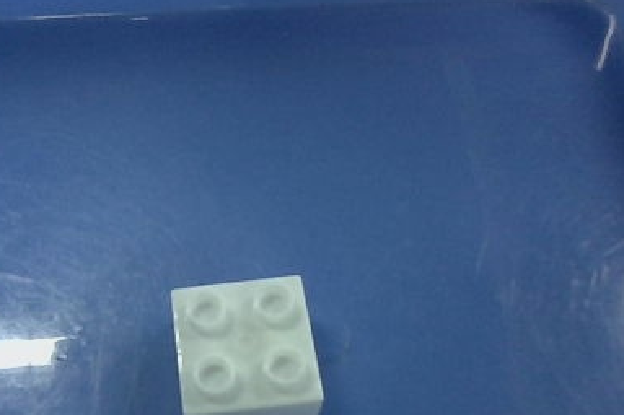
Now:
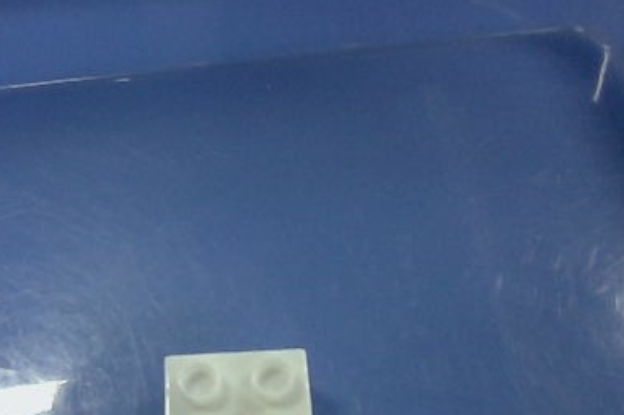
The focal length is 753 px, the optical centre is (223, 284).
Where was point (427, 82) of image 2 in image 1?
[438, 39]
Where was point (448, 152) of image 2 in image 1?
[453, 106]
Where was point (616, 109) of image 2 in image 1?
[617, 79]
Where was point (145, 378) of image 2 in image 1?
[153, 294]
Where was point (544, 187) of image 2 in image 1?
[540, 145]
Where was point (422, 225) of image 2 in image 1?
[422, 172]
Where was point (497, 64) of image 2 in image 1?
[507, 26]
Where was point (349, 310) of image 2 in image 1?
[347, 245]
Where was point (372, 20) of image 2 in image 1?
out of view
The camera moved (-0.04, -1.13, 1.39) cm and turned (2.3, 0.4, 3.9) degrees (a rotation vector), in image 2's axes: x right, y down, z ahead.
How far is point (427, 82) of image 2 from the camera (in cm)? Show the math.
In image 1: (438, 39)
Lens distortion: small
Corrected for the turn = (438, 39) rotated by (-2.3, -0.4, -3.9) degrees = (414, 59)
Parallax in y = 59 − 82 = -23 px
Pixels from centre = 59 − 284 = -225 px
Depth = (focal length × move down − pixels from centre × move ahead) ÷ parallax = (753 × (-1.13) − (-225) × 1.39) ÷ (-23) = (-850.89 − (-312.75)) ÷ (-23) = -538.14 ÷ (-23) = 23.4 cm
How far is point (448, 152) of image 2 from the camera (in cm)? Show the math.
In image 1: (453, 106)
Lens distortion: small
Corrected for the turn = (453, 106) rotated by (-2.3, -0.4, -3.9) degrees = (434, 123)
Parallax in y = 123 − 152 = -29 px
Pixels from centre = 123 − 284 = -161 px
Depth = (focal length × move down − pixels from centre × move ahead) ÷ parallax = (753 × (-1.13) − (-161) × 1.39) ÷ (-29) = (-850.89 − (-223.79)) ÷ (-29) = -627.1 ÷ (-29) = 21.6 cm
